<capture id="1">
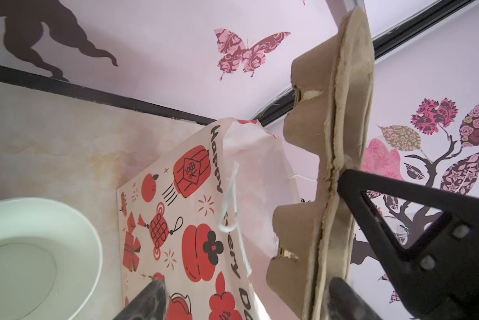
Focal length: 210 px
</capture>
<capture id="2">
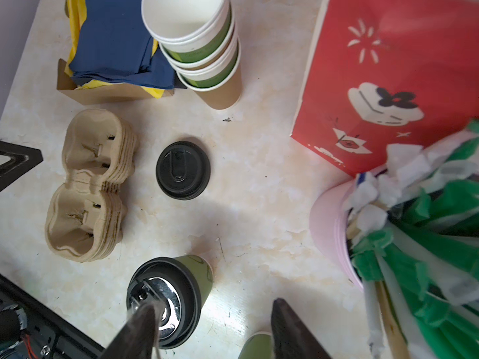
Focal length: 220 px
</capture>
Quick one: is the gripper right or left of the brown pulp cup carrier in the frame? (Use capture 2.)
right
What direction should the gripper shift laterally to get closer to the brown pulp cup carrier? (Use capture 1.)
right
